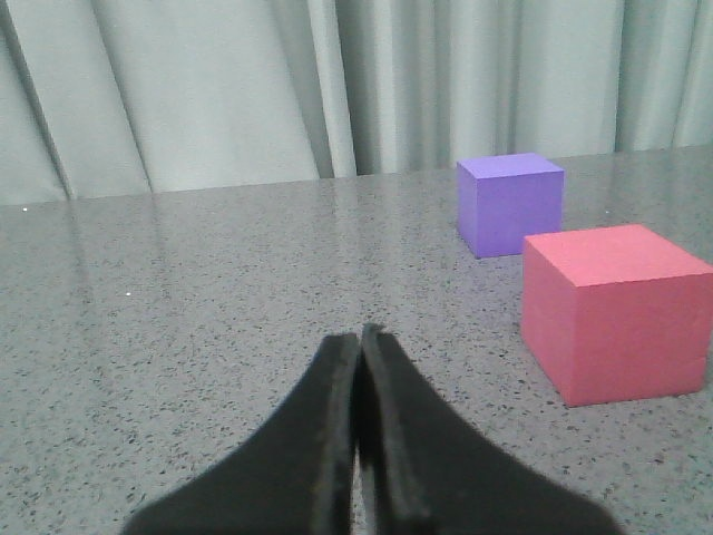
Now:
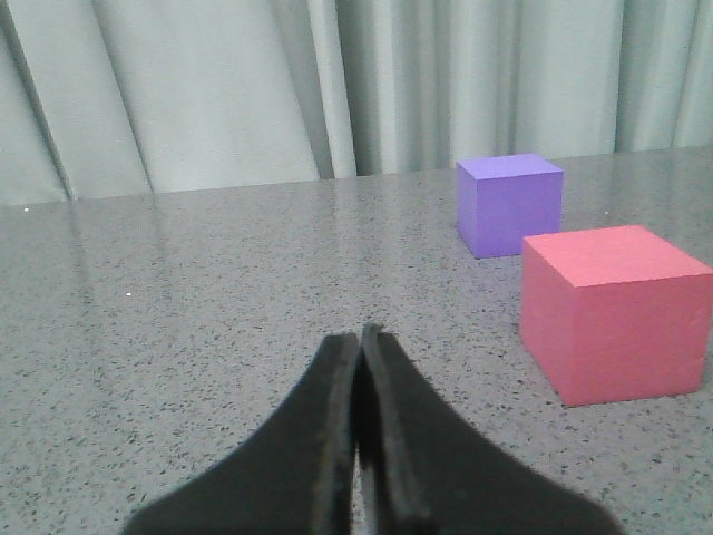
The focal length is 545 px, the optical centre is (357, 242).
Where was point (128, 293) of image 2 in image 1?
[128, 293]
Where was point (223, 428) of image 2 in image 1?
[223, 428]
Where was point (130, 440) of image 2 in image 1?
[130, 440]
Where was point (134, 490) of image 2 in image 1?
[133, 491]
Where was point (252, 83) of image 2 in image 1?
[252, 82]
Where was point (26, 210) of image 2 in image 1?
[25, 209]
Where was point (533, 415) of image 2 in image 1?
[534, 415]
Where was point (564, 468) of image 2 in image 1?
[566, 468]
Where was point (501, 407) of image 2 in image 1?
[503, 407]
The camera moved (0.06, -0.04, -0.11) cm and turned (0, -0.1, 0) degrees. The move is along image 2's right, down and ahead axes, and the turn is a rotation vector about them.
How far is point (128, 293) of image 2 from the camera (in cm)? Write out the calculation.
Same point in image 1: (128, 293)
Lens distortion: small
Without the rotation = (128, 293) rotated by (0, 0.1, 0) degrees = (129, 293)
Shift in x = 129 − 128 = 1 px, too small to triangulate
Depth by eye ≈ 38.9 cm
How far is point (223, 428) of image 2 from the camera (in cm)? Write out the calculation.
Same point in image 1: (223, 428)
Lens distortion: small
Without the rotation = (223, 428) rotated by (0, 0.1, 0) degrees = (224, 428)
Shift in x = 224 − 223 = 1 px, too small to triangulate
Depth by eye ≈ 24.5 cm
